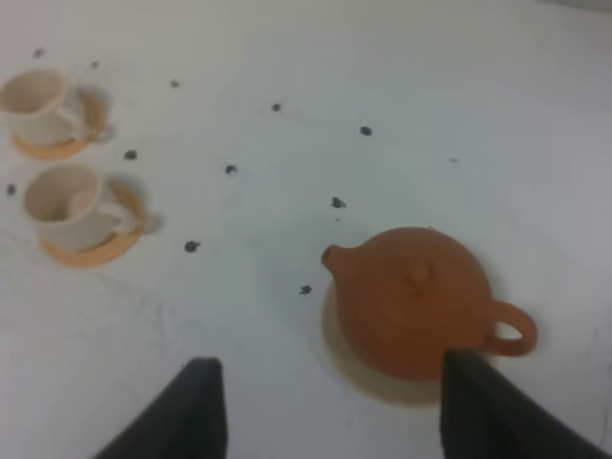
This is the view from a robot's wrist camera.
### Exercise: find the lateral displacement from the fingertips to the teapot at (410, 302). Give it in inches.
right: 2.0 in

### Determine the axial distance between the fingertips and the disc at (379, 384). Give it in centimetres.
about 18.2 cm

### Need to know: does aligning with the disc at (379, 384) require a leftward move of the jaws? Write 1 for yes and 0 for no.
0

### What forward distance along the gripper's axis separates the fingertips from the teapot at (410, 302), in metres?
about 0.161 m

